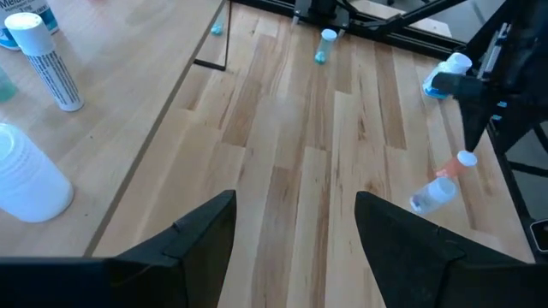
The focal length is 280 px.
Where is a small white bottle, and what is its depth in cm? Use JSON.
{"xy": [26, 26], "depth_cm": 16.2}
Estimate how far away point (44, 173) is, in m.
0.153
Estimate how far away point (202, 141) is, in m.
0.402
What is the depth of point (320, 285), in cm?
32.7
